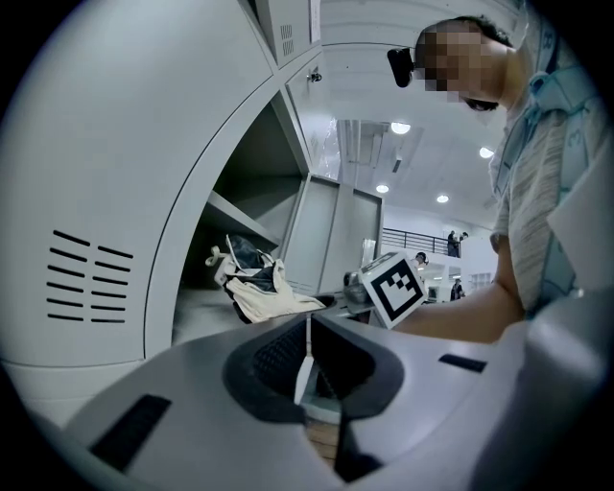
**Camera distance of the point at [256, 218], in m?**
0.46 m.

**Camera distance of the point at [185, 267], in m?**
0.44 m.

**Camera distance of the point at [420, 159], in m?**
3.28 m.

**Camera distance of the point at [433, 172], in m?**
3.44 m.

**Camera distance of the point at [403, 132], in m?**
2.79 m.

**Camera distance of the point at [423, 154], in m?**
3.08 m.

